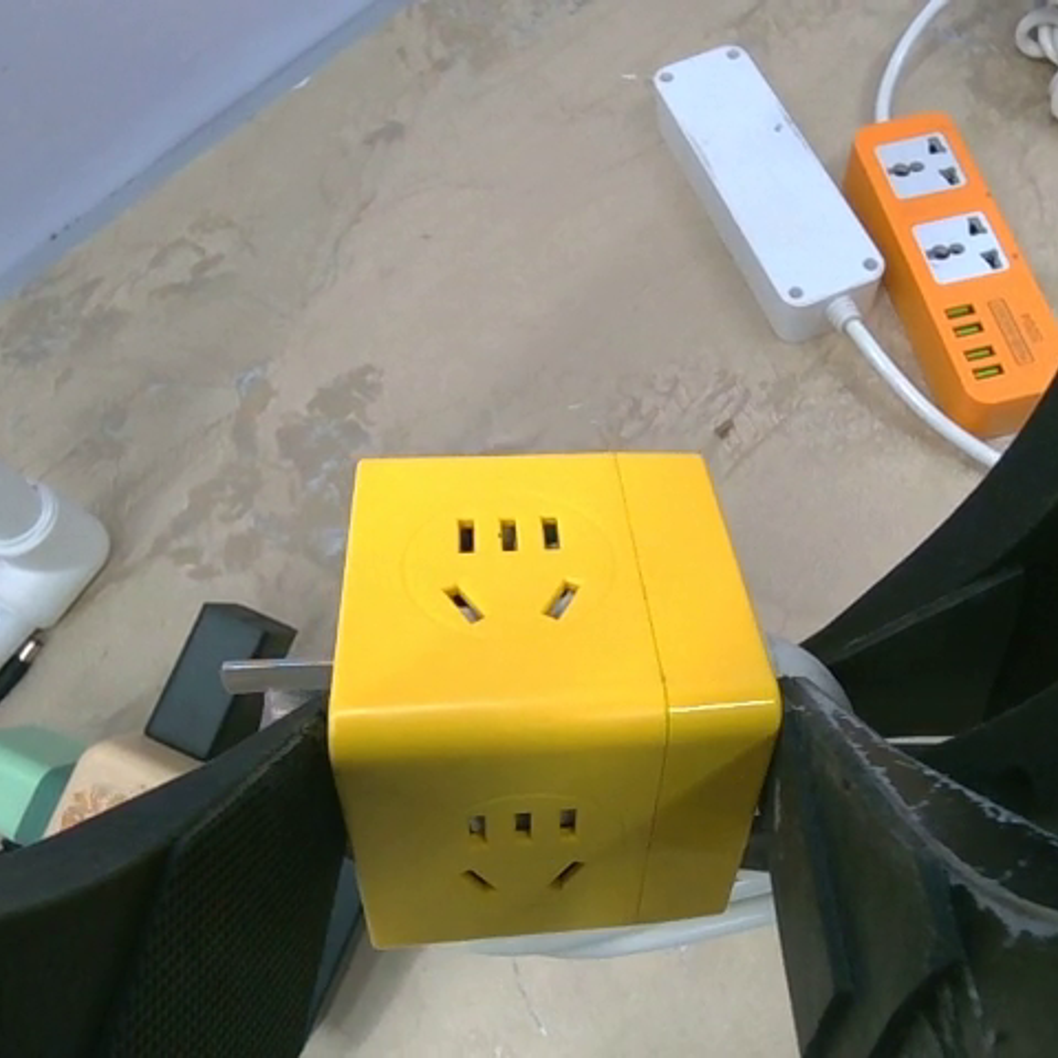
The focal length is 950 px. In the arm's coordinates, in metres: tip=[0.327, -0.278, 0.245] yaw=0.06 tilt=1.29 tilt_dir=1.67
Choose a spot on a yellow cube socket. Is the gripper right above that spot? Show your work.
Yellow cube socket: pixel (552, 688)
Where the gripper would land: (572, 692)
Offset right in the picture ≈ 0.002 m
Offset up in the picture ≈ -0.007 m
Picture right, in the arm's axes = (cos(yaw), sin(yaw)) = (cos(0.06), sin(0.06)) = (0.998, 0.060)
Picture up, in the arm's axes = (-sin(yaw), cos(yaw)) = (-0.060, 0.998)
Move = offset right × picture right + offset up × picture up = 0.002 × (0.998, 0.060) + (-0.007) × (-0.060, 0.998) = (0.002, -0.007) m
Goal = tip + move = (0.327, -0.278) + (0.002, -0.007) = (0.329, -0.285) m
Distance to move = √(0.002² + (-0.007)²) = 0.007 m
Lined up (within 0.02 m)? 0.007 < 0.02, so yes
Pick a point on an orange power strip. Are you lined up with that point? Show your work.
Orange power strip: pixel (962, 285)
Where the gripper would land: (572, 692)
Offset right in the picture ≈ 0.135 m
Offset up in the picture ≈ 0.231 m
Picture right, in the arm's axes = (cos(yaw), sin(yaw)) = (cos(0.06), sin(0.06)) = (0.998, 0.060)
Picture up, in the arm's axes = (-sin(yaw), cos(yaw)) = (-0.060, 0.998)
Move = offset right × picture right + offset up × picture up = 0.135 × (0.998, 0.060) + 0.231 × (-0.060, 0.998) = (0.121, 0.239) m
Goal = tip + move = (0.327, -0.278) + (0.121, 0.239) = (0.448, -0.039) m
Distance to move = √(0.121² + 0.239²) = 0.268 m
Lined up (within 0.02 m)? 0.268 ≥ 0.02, so no
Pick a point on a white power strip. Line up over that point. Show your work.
White power strip: pixel (805, 254)
Where the gripper would land: (572, 692)
Offset right in the picture ≈ 0.069 m
Offset up in the picture ≈ 0.251 m
Picture right, in the arm's axes = (cos(yaw), sin(yaw)) = (cos(0.06), sin(0.06)) = (0.998, 0.060)
Picture up, in the arm's axes = (-sin(yaw), cos(yaw)) = (-0.060, 0.998)
Move = offset right × picture right + offset up × picture up = 0.069 × (0.998, 0.060) + 0.251 × (-0.060, 0.998) = (0.054, 0.255) m
Goal = tip + move = (0.327, -0.278) + (0.054, 0.255) = (0.381, -0.023) m
Distance to move = √(0.054² + 0.255²) = 0.261 m
Already lined up (within 0.02 m)? 0.261 ≥ 0.02, so no
